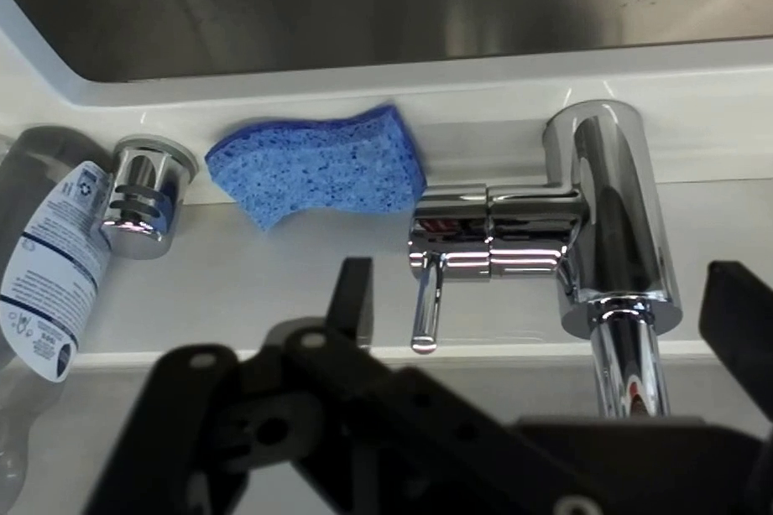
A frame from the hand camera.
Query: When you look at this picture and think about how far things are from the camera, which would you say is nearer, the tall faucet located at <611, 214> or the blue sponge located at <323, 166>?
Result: tall faucet
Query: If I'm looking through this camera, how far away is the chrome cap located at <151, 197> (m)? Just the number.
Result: 0.334
